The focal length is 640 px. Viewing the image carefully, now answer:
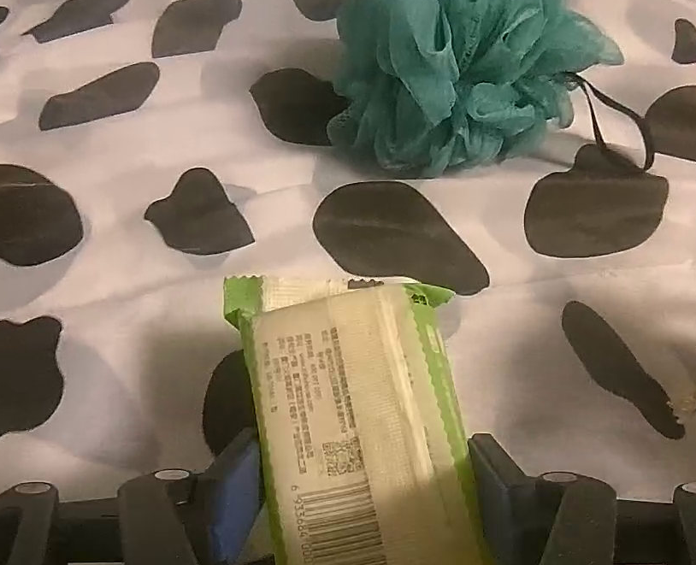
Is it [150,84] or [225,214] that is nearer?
[225,214]

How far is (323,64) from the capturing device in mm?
335

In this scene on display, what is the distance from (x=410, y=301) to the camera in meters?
0.15

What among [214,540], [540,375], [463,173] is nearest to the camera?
[214,540]

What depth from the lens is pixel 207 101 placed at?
30.4cm

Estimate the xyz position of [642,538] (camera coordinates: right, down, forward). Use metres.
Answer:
(0.045, 0.039, 0.085)

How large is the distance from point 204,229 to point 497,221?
0.12 meters

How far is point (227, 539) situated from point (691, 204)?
0.878 feet

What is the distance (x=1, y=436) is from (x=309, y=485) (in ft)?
0.42

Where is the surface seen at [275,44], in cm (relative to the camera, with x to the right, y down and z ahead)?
(-4.2, -13.5, 34.2)

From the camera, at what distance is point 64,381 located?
20.7cm

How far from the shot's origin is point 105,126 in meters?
0.28

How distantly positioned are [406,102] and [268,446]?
0.544 feet

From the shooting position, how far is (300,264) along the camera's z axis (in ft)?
0.83

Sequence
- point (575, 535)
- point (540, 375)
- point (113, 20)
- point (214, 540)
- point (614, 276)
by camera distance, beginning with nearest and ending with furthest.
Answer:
point (575, 535) < point (214, 540) < point (540, 375) < point (614, 276) < point (113, 20)

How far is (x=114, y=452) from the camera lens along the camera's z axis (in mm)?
196

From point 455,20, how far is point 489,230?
3.57 inches

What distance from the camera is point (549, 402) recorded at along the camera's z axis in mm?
218

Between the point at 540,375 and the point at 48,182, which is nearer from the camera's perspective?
the point at 540,375

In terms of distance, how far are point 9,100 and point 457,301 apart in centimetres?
24.0

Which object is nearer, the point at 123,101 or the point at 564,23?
the point at 564,23

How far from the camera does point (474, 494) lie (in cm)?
12.6

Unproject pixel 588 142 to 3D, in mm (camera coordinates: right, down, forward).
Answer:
(121, -72, 300)
